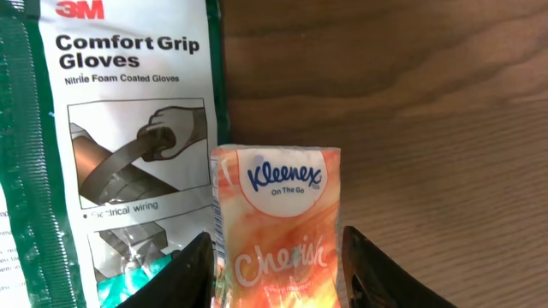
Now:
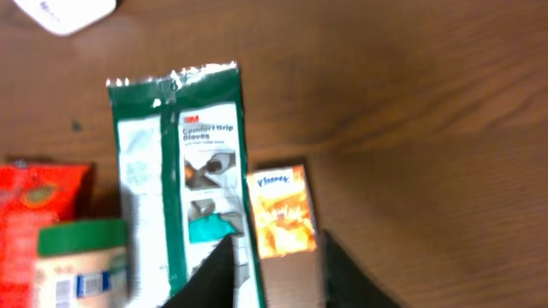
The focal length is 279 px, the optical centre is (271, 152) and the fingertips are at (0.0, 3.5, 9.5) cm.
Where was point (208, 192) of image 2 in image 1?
[145, 207]
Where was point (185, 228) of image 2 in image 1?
[87, 294]
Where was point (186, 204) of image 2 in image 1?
[85, 240]
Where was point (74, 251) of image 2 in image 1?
out of view
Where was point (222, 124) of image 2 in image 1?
[172, 34]
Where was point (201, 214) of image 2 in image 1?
[130, 260]
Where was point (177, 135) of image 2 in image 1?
[40, 48]
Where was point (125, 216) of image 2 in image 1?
out of view
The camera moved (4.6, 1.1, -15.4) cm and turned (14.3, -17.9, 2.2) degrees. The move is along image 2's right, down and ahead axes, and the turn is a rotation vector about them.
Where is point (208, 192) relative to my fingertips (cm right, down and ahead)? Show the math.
In image 1: (145, 207)
Lens distortion: small
Without the rotation = (145, 207) rotated by (-14.3, 17.9, -2.2) degrees = (237, 280)
Parallax in y = 280 − 192 = 88 px
Pixels from centre = 280 − 152 = 128 px
Depth = (focal length × move down − pixels from centre × move ahead) ÷ parallax = (279 × 1.1 − 128 × (-15.4)) ÷ 88 = (306.9 − (-1971.2)) ÷ 88 = 2278.1 ÷ 88 = 25.9 cm
Right of the camera = (x − centre x) × depth ÷ focal length = (208 − 271) × 25.9 ÷ 279 = -5.8 cm
Down from the camera = (y − centre y) × depth ÷ focal length = (192 − 152) × 25.9 ÷ 279 = 3.7 cm
From the fingertips = (right, down, depth) − fingertips = (-5.8, 3.7, 25.9) − (0.0, 3.5, 9.5) = (-5.8, 0.2, 16.4) cm
Between the fingers? no
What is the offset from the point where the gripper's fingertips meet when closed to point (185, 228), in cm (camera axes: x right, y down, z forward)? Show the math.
In image 1: (87, 294)
Lens distortion: small
Without the rotation = (87, 294) rotated by (-14.3, 17.9, -2.2) degrees = (181, 371)
Parallax in y = 371 − 228 = 143 px
Pixels from centre = 371 − 152 = 219 px
Depth = (focal length × move down − pixels from centre × move ahead) ÷ parallax = (279 × 1.1 − 219 × (-15.4)) ÷ 143 = (306.9 − (-3372.6)) ÷ 143 = 3679.5 ÷ 143 = 25.7 cm
Right of the camera = (x − centre x) × depth ÷ focal length = (185 − 271) × 25.7 ÷ 279 = -7.9 cm
Down from the camera = (y − centre y) × depth ÷ focal length = (228 − 152) × 25.7 ÷ 279 = 7.0 cm
From the fingertips = (right, down, depth) − fingertips = (-7.9, 7.0, 25.7) − (0.0, 3.5, 9.5) = (-7.9, 3.5, 16.2) cm
Between the fingers? no
